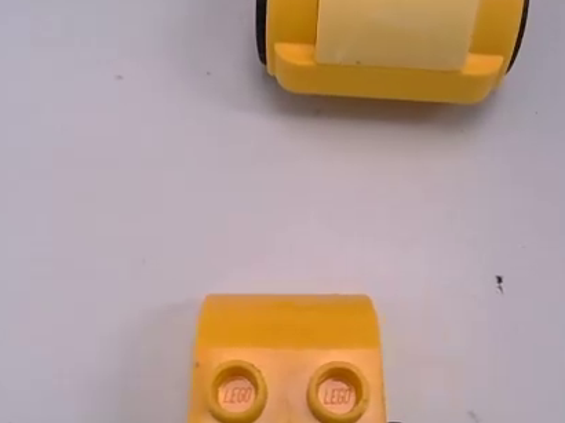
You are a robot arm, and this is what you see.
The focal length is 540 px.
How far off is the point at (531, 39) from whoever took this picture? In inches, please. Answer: About 6.0 in.
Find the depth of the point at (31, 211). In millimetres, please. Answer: About 127 mm.
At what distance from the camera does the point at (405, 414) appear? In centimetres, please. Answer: About 10.1 cm.
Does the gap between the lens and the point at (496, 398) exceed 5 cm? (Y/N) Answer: Y.
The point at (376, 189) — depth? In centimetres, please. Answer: About 12.8 cm.
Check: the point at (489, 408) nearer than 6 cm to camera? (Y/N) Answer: N.
